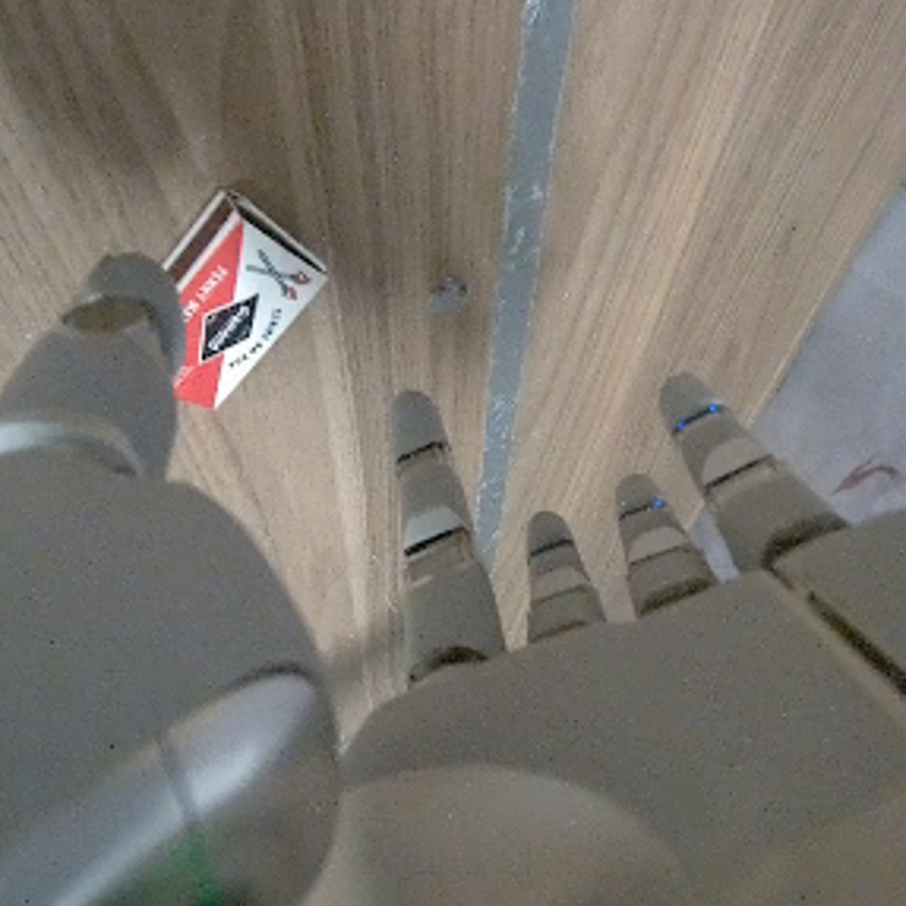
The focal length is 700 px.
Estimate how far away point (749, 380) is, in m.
0.478
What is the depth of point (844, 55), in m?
0.281
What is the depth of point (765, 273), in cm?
37.9
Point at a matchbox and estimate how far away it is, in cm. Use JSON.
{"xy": [247, 276], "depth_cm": 18.9}
